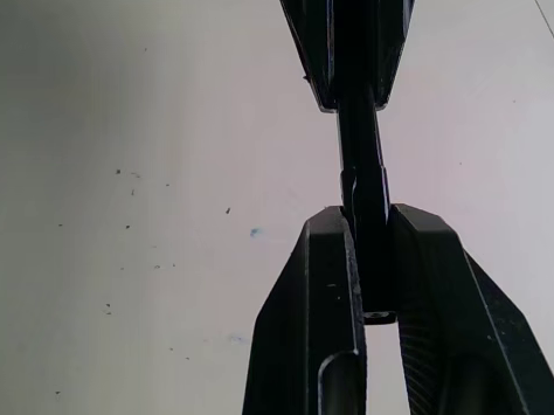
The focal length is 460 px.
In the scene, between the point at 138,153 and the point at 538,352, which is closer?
the point at 538,352

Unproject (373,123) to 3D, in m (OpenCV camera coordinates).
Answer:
(0.021, -0.019, 0.100)

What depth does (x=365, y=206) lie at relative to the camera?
9.4cm

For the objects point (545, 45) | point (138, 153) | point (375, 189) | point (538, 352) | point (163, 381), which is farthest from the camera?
point (545, 45)

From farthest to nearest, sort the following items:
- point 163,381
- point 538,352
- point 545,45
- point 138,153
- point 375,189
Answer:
point 545,45, point 138,153, point 163,381, point 375,189, point 538,352

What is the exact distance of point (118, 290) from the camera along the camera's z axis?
0.519ft

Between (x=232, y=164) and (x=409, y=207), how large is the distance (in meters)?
0.111

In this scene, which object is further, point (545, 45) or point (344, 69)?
point (545, 45)

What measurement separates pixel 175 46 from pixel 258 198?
0.283 feet

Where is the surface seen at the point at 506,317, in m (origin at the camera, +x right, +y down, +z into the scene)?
(0.033, 0.016, 0.064)

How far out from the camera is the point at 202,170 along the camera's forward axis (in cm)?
18.8

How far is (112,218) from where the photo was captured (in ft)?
0.557

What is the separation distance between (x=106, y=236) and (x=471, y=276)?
0.132m

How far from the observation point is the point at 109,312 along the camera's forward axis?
15.4 centimetres

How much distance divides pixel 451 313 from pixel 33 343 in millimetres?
130

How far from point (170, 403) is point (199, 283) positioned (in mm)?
40

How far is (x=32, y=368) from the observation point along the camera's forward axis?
0.140 m

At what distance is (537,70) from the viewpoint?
28.5cm

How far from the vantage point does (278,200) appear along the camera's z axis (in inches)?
7.43

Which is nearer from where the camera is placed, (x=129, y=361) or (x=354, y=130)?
(x=354, y=130)

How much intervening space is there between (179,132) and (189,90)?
0.023 meters

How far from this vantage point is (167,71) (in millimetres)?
206

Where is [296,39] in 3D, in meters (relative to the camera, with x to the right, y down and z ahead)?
(0.004, -0.038, 0.104)
